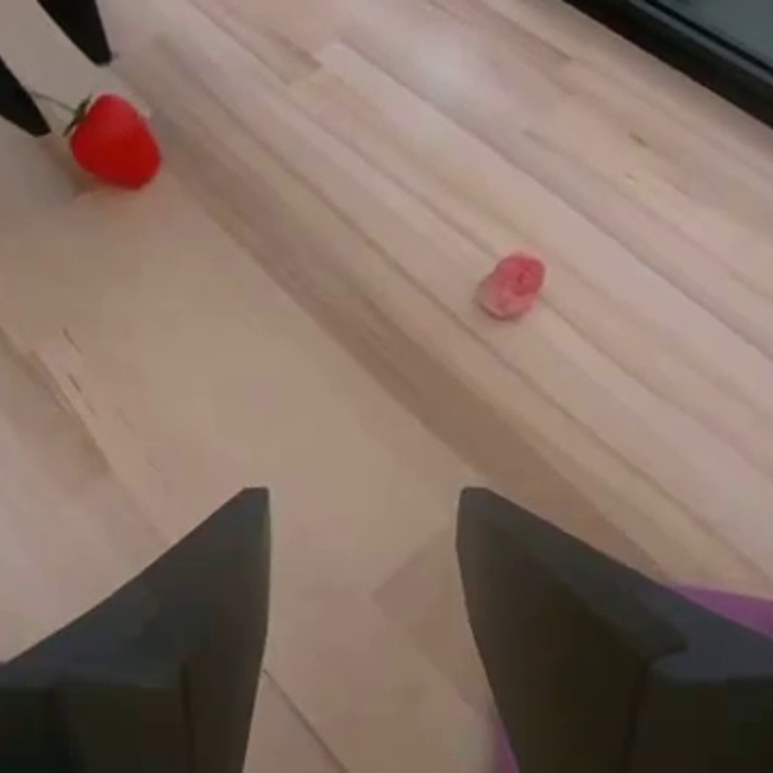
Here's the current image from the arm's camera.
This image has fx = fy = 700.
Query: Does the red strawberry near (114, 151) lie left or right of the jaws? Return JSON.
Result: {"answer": "left"}
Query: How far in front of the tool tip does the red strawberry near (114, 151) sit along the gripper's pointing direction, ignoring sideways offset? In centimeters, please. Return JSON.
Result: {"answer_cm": 26}
